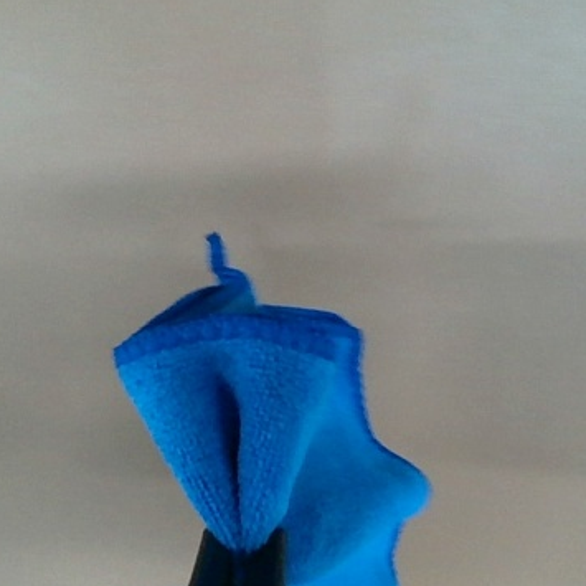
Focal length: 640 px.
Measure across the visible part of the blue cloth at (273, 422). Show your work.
Actual size ≈ 8.0 cm
Opposite edges: (151, 322), (401, 527)
Apparent size = √((401 − 151)² + (527 − 322)²) = 323 px
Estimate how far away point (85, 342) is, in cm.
44.9
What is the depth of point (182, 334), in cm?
14.2
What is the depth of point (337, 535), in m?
0.15
